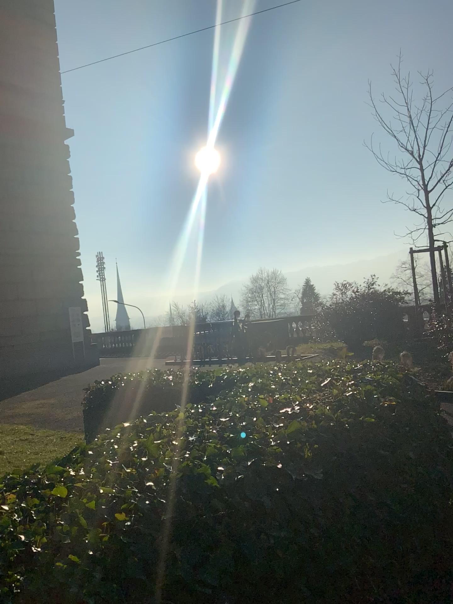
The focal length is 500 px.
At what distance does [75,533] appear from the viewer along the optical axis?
117cm

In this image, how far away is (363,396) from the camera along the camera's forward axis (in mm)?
2520

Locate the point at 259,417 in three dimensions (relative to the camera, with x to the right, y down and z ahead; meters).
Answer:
(0.14, 0.50, 2.05)

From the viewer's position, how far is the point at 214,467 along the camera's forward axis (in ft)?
5.29

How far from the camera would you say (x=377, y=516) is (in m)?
1.87

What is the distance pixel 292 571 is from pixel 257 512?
0.19 metres

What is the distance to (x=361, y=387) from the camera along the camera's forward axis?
2.68 meters

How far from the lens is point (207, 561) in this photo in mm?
1250

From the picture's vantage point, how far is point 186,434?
1.91 meters

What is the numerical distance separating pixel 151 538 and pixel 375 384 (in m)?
1.85

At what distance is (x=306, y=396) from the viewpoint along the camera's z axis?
7.81ft

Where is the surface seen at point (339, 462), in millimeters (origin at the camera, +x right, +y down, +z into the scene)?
(443, 648, 1945)

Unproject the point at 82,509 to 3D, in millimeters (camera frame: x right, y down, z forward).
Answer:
(-357, 535, 1253)

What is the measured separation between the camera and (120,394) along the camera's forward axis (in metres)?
4.58

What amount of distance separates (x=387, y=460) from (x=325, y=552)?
0.66 m
